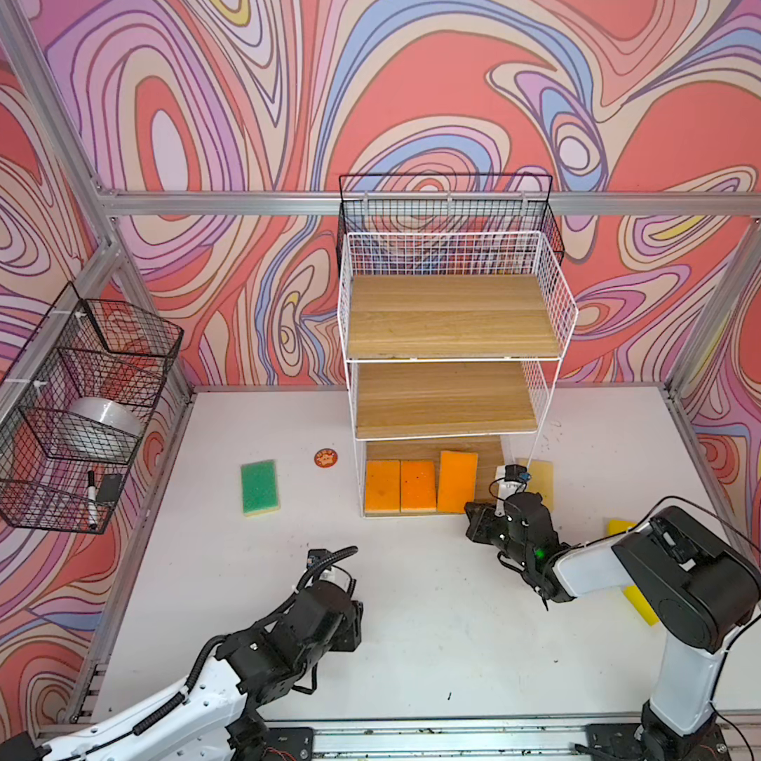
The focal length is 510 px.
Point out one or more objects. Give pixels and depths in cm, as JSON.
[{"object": "white wire wooden shelf rack", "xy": [456, 343], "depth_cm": 71.7}, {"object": "green sponge", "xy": [260, 493], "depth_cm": 102.2}, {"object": "silver tape roll", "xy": [104, 418], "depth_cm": 74.4}, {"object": "aluminium front rail", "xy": [412, 756], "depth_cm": 75.8}]
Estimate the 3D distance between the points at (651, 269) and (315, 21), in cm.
75.3
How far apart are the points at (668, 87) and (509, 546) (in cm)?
77.6
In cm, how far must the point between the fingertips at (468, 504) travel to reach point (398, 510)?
13.5
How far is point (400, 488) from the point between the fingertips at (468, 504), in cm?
13.9
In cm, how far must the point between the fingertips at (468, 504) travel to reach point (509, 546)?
16.4
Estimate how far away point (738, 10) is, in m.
0.748
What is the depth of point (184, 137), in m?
0.854
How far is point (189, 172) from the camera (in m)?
0.902
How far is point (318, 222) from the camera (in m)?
0.973
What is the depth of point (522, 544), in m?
0.779
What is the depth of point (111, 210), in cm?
90.5
